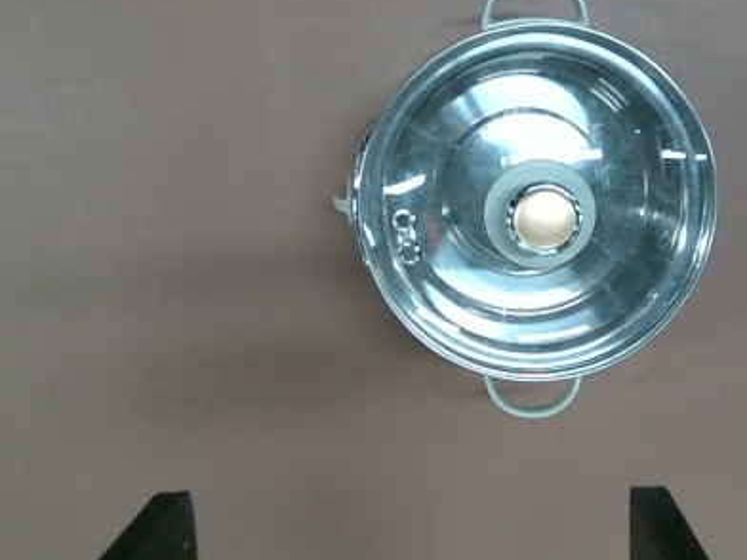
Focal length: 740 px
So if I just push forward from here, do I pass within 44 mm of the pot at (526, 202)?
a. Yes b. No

b.

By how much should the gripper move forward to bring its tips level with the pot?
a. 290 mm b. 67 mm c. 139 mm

a.

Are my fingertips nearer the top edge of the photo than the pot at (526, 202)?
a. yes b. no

b.

